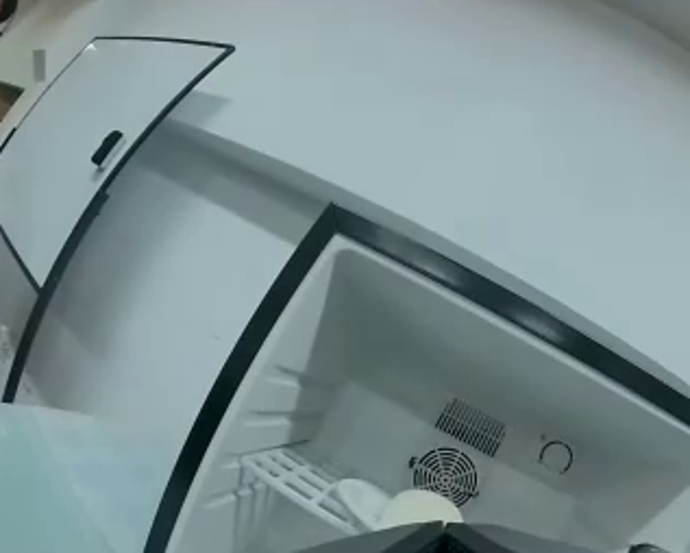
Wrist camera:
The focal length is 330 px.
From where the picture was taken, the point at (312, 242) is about 0.27 m away.
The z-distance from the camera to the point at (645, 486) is 0.18 m.
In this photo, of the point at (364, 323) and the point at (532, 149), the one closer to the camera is the point at (364, 323).
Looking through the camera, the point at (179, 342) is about 1.02 m away.
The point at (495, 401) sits 0.37 m from the camera.
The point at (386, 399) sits 0.41 m from the camera.
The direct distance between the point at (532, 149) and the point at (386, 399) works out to 0.82 m.
